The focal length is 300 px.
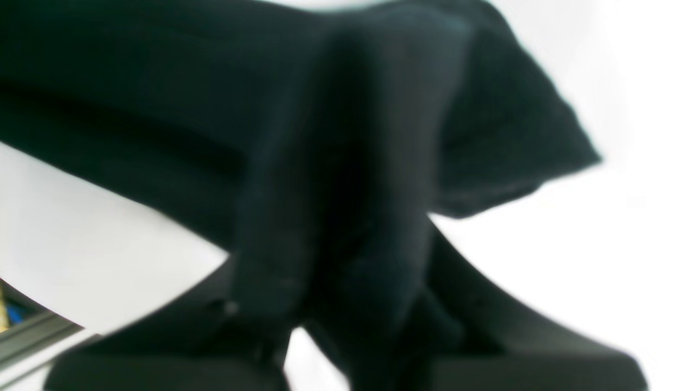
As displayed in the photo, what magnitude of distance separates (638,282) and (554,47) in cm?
14.6

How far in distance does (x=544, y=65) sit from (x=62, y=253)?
0.371m

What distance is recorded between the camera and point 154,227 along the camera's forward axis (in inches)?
8.84

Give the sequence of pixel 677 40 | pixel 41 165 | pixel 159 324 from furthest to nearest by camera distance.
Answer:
pixel 41 165 → pixel 677 40 → pixel 159 324

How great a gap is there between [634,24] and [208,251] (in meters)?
0.295

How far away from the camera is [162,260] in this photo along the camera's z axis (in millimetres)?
227

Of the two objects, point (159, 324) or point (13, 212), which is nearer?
point (159, 324)

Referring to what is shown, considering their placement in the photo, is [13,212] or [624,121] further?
[13,212]

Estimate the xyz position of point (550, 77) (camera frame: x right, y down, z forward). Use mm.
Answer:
(108, -64, 158)

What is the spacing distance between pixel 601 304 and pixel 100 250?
13.98 inches

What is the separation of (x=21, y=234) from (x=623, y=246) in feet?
1.462

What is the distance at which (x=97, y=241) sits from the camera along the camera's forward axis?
235 millimetres

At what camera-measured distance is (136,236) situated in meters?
0.228

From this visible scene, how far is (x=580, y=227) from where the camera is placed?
173 millimetres

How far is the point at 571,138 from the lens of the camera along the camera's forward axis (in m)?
0.158

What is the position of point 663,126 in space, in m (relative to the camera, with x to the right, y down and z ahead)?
(0.173, -0.038, 0.160)

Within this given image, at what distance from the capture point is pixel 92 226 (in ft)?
0.768

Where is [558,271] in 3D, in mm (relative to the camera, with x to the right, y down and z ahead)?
(127, 46, 179)

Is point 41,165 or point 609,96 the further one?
point 41,165

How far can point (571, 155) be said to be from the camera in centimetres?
15.9

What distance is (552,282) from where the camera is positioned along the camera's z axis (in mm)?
180

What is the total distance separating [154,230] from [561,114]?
277mm

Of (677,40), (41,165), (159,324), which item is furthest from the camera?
(41,165)
